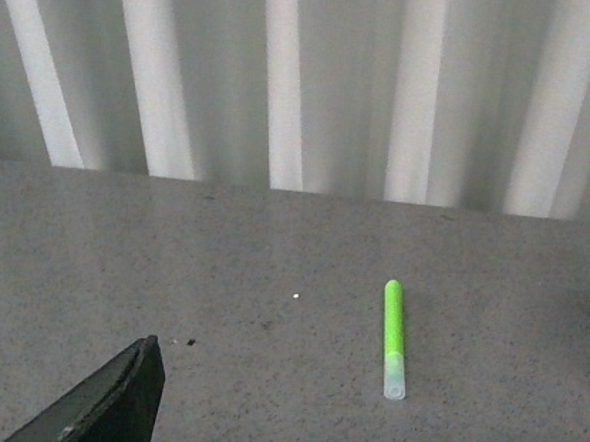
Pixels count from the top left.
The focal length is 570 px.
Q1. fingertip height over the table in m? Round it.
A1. 0.25

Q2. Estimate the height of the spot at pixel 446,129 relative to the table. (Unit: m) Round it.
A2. 0.10

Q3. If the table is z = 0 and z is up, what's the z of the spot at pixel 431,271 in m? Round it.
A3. 0.00

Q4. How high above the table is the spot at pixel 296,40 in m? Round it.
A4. 0.19

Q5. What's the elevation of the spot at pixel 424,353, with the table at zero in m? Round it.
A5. 0.00

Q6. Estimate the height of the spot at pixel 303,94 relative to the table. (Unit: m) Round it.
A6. 0.13

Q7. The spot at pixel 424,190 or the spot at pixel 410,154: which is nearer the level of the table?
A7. spot at pixel 424,190

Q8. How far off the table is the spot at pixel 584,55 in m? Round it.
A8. 0.19

